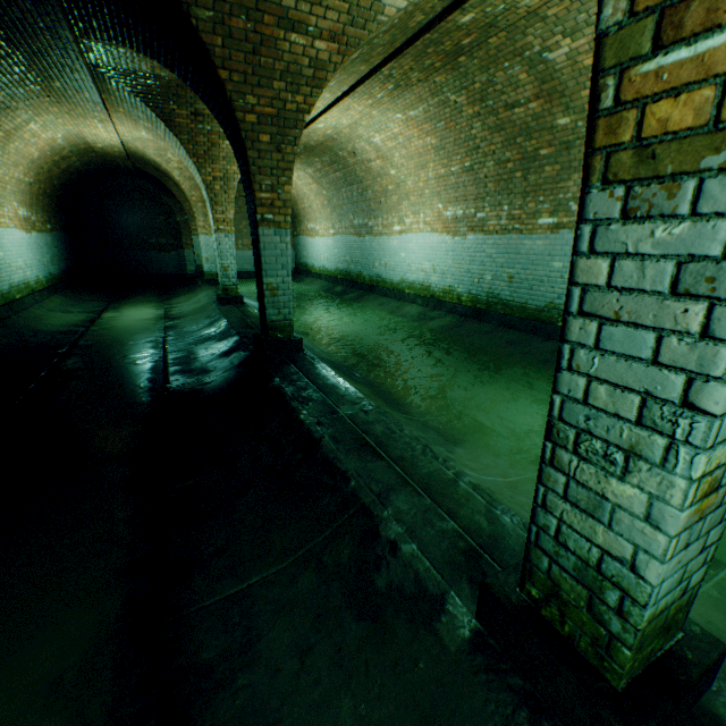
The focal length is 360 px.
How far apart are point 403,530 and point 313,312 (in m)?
9.77

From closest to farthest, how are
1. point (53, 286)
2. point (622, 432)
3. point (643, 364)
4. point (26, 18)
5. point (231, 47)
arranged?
point (643, 364) < point (622, 432) < point (231, 47) < point (26, 18) < point (53, 286)

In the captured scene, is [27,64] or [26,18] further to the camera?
[27,64]

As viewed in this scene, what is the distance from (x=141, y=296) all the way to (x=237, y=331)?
9924mm

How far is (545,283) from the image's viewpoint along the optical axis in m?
6.73

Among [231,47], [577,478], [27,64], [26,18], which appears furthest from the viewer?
[27,64]

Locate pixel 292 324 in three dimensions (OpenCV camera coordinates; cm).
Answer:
(-108, -58, 554)

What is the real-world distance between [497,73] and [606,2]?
6073 mm

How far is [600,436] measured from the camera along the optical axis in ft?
3.75

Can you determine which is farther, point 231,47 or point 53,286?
point 53,286

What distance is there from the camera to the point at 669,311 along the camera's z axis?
0.93m

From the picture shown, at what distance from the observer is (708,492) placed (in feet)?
3.39

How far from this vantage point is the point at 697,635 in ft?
4.54

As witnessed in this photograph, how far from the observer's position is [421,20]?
466 centimetres

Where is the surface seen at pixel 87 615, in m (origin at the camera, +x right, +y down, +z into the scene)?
(-1.64, 1.50, 2.16)

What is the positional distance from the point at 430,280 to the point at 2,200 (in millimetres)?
10664

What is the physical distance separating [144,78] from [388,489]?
26.6 ft

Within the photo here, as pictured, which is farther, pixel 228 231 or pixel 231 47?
pixel 228 231

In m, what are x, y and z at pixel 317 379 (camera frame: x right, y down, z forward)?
(-0.58, 0.21, 4.56)

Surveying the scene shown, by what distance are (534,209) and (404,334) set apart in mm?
3576

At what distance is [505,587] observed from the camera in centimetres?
157

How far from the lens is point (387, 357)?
7.03 m

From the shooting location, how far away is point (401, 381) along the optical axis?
215 inches
